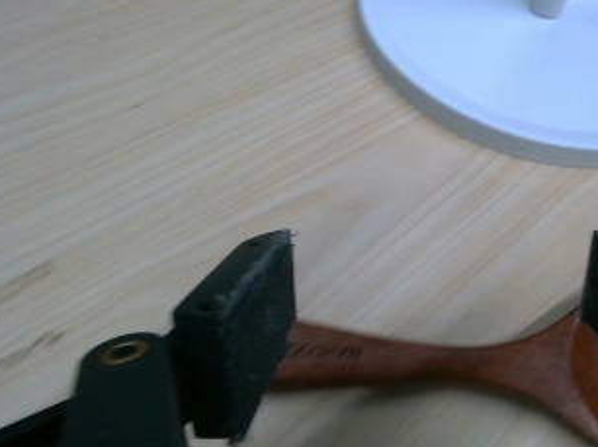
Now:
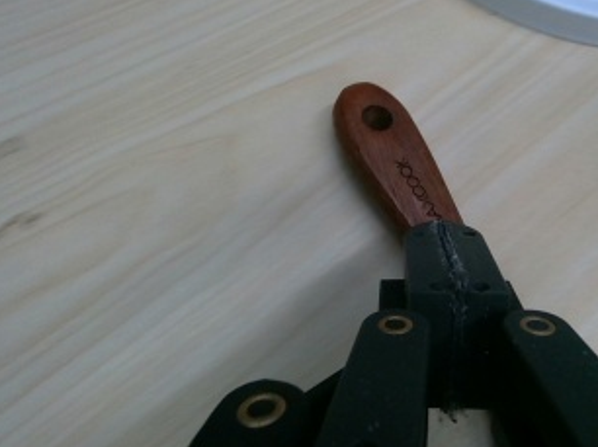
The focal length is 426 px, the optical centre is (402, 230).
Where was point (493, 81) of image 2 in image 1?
[460, 200]
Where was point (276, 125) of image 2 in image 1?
hidden
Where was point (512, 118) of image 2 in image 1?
[477, 234]
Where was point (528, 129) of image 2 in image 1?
[490, 245]
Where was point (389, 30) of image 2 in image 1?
[371, 155]
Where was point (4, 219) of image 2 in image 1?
[33, 338]
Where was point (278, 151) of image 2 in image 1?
hidden
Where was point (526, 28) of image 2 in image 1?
[491, 149]
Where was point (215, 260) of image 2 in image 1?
hidden
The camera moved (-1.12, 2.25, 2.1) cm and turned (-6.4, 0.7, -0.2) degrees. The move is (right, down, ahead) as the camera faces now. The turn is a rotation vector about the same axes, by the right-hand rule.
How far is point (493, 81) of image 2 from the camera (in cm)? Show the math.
Same point in image 1: (460, 200)
Lens distortion: small
Without the rotation = (460, 200) rotated by (6.4, -0.7, 0.2) degrees = (456, 152)
Disparity in y = 152 − 81 = 71 px
Pixels from centre = 152 − 230 = -78 px
Depth = (focal length × move down − pixels from centre × move ahead) ÷ disparity = (426 × 2.25 − (-78) × 2.1) ÷ 71 = (958.5 − (-163.8)) ÷ 71 = 1122.3 ÷ 71 = 15.8 cm
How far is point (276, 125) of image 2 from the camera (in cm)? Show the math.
Same point in image 1: hidden, so can't triangulate
Depth by eye ≈ 13.8 cm
